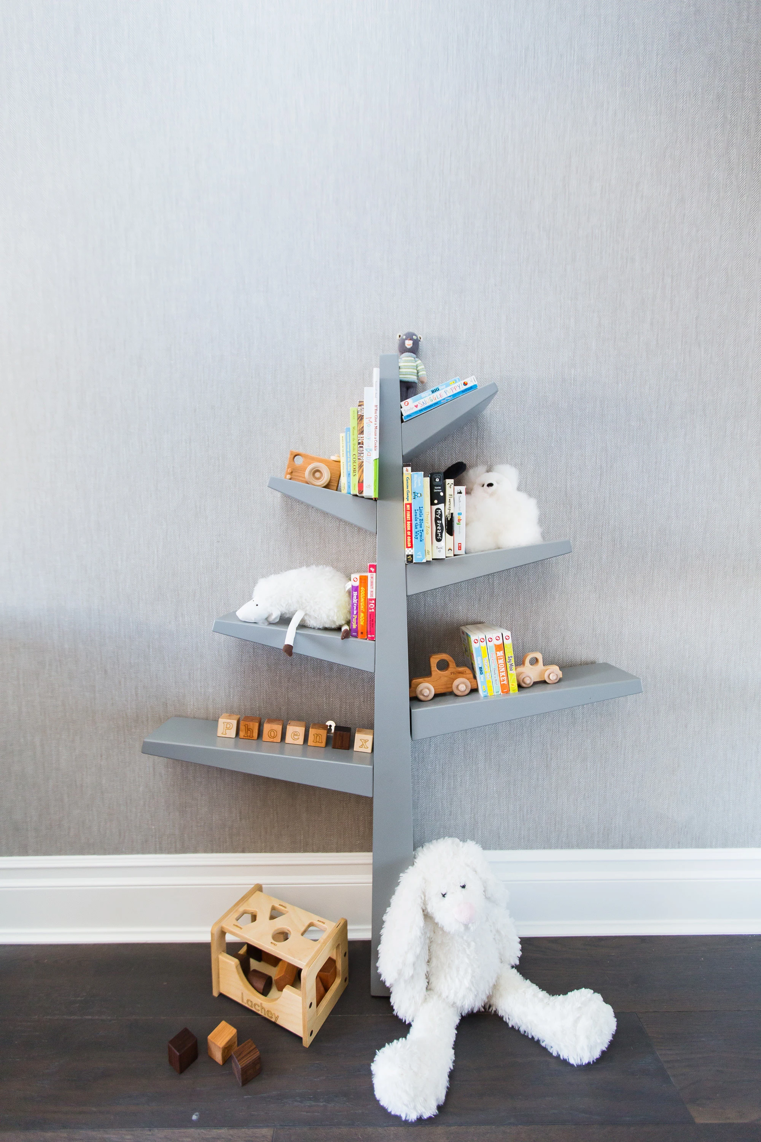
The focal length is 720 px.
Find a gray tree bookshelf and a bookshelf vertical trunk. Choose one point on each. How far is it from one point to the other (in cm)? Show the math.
Gray tree bookshelf: pixel (389, 654), depth ~ 132.6 cm
Bookshelf vertical trunk: pixel (389, 664), depth ~ 132.7 cm
Gap across the image ~ 1.7 cm
Depth gap = 132.7 - 132.6 = 0.1 cm
Distance = sqrt(gap across the image**2 + depth gap**2) = sqrt(1.7**2 + 0.1**2) = 1.7 cm
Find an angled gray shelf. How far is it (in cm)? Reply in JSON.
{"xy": [521, 701], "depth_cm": 133.2}
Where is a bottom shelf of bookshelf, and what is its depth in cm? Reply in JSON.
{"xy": [261, 756], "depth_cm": 134.2}
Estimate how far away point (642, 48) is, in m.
1.40
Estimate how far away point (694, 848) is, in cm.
155.1
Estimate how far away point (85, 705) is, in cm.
150.8
